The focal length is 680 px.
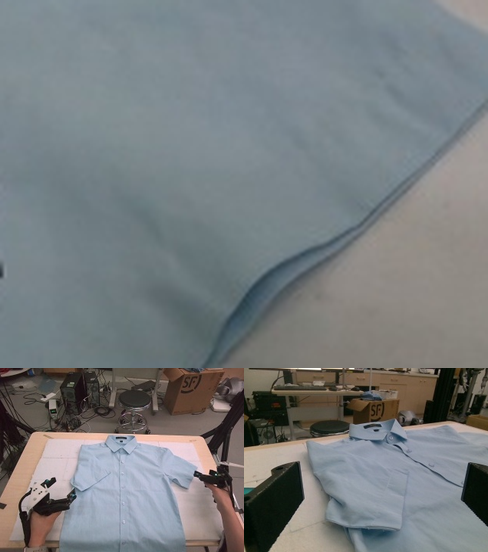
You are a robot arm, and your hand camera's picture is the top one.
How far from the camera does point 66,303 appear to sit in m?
0.16

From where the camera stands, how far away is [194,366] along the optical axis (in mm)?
149

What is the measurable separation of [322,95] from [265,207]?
1.45 inches

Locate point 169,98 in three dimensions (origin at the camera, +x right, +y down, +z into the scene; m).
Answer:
(-0.021, -0.024, 0.189)

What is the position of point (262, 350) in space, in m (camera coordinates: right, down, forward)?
(0.004, 0.036, 0.149)

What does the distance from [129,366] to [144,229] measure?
0.03 m

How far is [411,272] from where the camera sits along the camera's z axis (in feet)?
0.49

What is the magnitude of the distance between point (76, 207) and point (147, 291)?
33mm

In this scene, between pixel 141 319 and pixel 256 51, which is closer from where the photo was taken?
pixel 141 319

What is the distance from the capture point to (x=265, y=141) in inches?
6.88

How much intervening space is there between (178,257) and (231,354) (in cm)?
2.4

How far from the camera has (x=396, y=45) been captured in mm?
180

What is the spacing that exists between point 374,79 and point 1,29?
121mm

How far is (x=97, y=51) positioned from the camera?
0.675 feet

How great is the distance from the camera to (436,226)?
15.4 cm

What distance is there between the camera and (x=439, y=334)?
142 mm

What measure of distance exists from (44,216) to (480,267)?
107 millimetres

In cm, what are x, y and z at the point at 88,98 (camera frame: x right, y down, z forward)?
(-4.5, -2.5, 19.3)

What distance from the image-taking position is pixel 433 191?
0.16 meters

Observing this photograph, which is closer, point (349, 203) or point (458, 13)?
point (349, 203)

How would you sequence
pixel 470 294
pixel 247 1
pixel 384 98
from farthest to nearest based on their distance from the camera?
1. pixel 247 1
2. pixel 384 98
3. pixel 470 294

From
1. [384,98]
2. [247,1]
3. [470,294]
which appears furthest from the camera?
[247,1]

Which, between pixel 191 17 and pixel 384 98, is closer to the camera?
pixel 384 98
